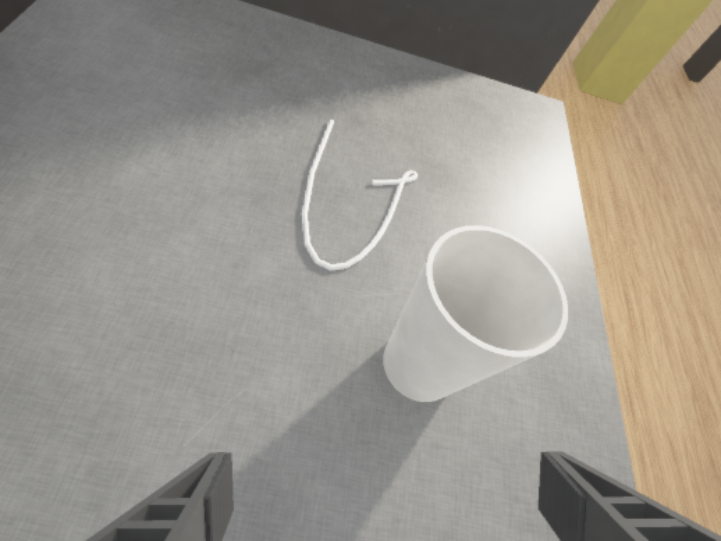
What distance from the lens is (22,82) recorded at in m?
0.380

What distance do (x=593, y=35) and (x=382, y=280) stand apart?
260.9 cm

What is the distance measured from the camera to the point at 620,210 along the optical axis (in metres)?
1.910

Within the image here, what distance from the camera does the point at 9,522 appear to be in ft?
0.723

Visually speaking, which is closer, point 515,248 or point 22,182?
point 515,248

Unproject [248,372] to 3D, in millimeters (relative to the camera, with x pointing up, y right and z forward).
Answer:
(-68, -75, 295)

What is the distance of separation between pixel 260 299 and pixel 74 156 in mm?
194

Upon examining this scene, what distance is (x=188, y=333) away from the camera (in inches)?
11.77

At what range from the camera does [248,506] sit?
253mm

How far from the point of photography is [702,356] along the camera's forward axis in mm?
1582

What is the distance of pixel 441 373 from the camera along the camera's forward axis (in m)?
0.259

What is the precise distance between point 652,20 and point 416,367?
2.460 meters

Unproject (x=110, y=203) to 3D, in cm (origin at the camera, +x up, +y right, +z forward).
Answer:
(5.1, -19.2, 33.8)

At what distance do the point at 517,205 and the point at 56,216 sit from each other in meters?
0.400

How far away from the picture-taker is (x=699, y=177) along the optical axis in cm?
220.0
